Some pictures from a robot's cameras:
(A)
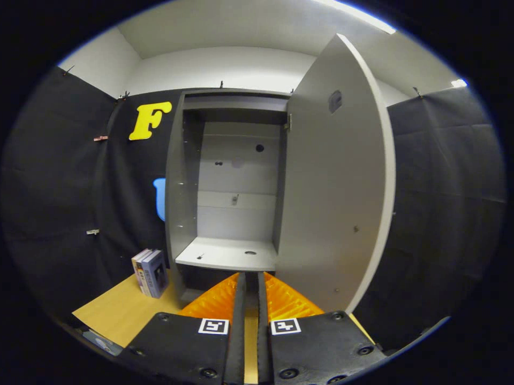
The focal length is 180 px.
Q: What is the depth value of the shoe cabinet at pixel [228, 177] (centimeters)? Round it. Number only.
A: 73
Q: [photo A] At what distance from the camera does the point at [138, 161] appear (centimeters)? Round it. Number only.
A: 81
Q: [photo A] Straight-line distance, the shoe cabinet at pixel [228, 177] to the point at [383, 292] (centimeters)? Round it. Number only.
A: 108
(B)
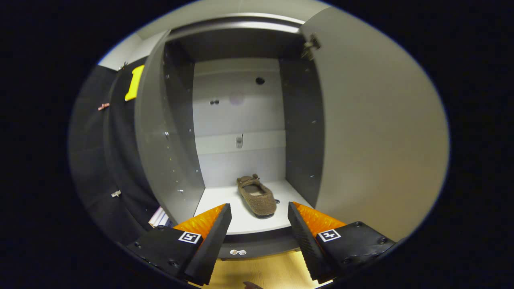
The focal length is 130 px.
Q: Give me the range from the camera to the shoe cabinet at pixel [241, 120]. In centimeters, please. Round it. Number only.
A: 44
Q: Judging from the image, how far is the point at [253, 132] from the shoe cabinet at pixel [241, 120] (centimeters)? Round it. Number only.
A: 6
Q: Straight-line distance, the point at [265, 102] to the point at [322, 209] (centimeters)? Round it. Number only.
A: 43
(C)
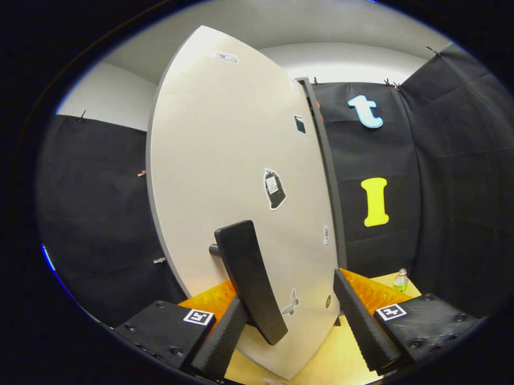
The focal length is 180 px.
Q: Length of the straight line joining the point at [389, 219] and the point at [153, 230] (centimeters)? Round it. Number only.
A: 142
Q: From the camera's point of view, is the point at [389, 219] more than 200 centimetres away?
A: No
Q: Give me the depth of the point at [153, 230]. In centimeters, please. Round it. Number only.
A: 99
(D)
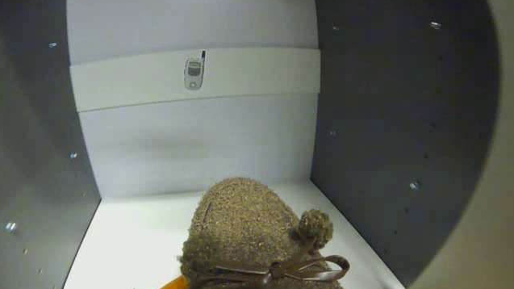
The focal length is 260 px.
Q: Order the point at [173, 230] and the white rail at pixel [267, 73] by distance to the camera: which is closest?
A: point at [173, 230]
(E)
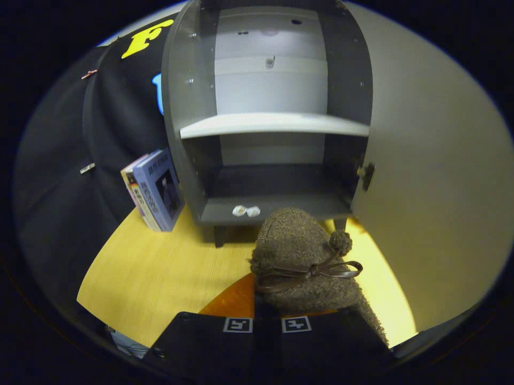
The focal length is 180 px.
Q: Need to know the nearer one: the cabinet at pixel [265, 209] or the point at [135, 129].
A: cabinet at pixel [265, 209]
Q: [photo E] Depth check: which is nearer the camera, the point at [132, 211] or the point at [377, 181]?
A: point at [377, 181]
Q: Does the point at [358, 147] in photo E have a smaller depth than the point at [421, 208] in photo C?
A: Yes
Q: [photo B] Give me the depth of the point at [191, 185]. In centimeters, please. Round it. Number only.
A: 34
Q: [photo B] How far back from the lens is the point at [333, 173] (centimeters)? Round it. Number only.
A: 24
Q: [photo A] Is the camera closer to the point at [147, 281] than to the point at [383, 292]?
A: Yes
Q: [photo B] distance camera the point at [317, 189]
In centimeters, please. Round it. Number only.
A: 30
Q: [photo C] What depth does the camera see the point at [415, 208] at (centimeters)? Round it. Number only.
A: 65
